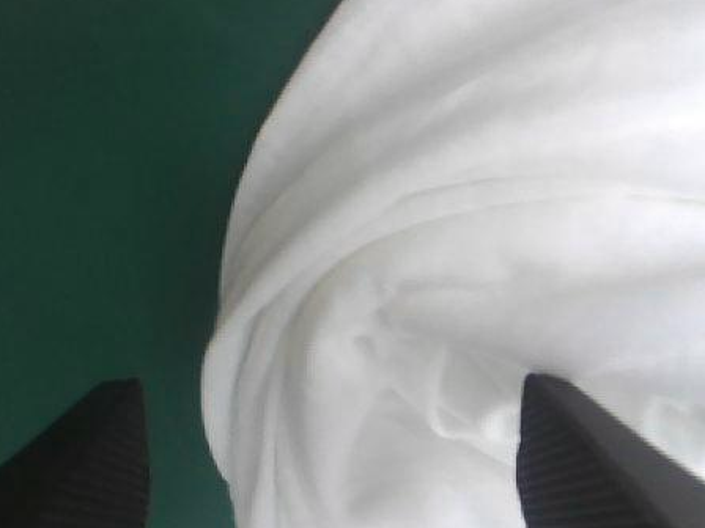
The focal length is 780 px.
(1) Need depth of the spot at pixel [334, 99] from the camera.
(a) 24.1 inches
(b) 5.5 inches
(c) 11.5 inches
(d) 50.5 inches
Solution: (b) 5.5 inches
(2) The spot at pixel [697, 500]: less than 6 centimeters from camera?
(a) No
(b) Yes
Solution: (a) No
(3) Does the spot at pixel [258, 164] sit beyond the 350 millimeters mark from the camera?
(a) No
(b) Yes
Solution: (a) No
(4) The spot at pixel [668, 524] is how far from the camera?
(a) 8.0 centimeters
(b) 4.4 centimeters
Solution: (a) 8.0 centimeters
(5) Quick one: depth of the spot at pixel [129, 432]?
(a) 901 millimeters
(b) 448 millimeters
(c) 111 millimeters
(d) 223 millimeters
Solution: (c) 111 millimeters
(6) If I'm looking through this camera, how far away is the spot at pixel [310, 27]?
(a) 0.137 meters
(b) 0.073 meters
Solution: (a) 0.137 meters
